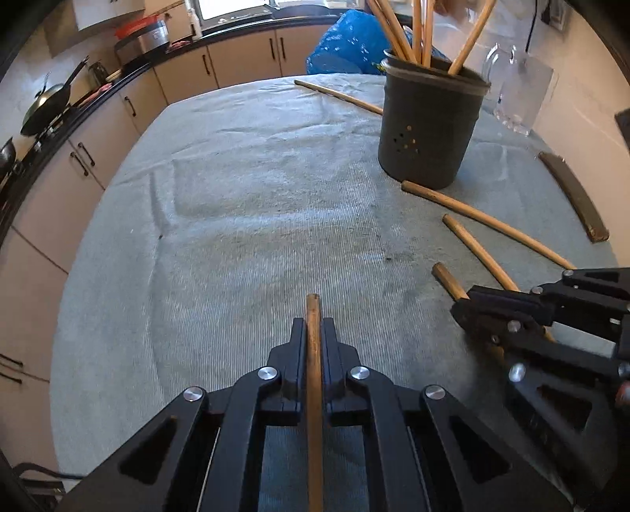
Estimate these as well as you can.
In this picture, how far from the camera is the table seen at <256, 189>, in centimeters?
18.7 cm.
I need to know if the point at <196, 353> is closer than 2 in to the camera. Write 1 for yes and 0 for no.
0
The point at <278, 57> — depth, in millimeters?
916 mm.
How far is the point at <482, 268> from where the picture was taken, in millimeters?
144 mm.
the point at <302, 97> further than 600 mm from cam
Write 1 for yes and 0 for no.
0
